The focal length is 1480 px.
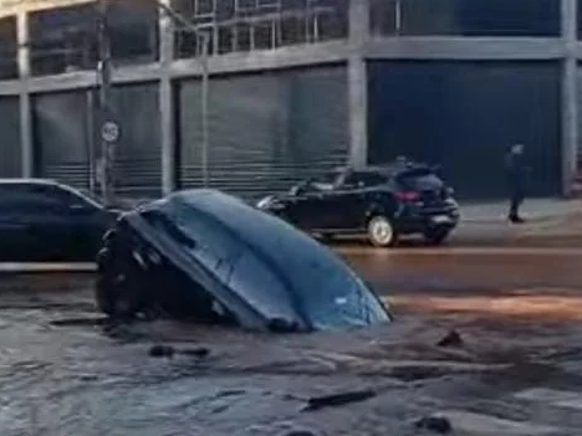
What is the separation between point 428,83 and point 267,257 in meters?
28.3

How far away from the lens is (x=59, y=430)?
895cm

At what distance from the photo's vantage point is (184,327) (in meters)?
14.2

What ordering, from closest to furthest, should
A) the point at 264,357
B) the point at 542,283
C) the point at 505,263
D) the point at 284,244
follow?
the point at 264,357
the point at 284,244
the point at 542,283
the point at 505,263

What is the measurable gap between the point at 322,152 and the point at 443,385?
3215 centimetres

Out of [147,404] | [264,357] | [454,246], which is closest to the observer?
[147,404]

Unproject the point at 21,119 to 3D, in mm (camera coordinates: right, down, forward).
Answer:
(-9872, -3607, 53872)

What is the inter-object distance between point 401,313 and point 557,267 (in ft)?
23.9

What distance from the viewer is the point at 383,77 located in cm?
4146

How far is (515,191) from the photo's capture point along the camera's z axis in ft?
119

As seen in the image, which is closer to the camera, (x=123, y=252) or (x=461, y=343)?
(x=461, y=343)

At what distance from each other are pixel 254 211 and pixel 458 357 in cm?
366

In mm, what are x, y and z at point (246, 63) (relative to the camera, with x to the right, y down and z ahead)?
(-1330, -4628, 44448)

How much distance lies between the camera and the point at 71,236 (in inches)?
904

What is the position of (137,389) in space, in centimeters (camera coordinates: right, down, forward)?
(-110, 123, 1054)

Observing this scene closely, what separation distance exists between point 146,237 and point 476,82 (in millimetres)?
28171

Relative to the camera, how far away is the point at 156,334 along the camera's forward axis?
13.8 metres

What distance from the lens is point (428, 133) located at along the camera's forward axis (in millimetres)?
41955

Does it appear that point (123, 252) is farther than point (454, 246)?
No

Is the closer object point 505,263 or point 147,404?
point 147,404

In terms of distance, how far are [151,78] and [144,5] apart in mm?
2606

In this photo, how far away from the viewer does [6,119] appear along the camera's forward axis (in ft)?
180

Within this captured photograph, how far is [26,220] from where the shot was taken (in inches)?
910
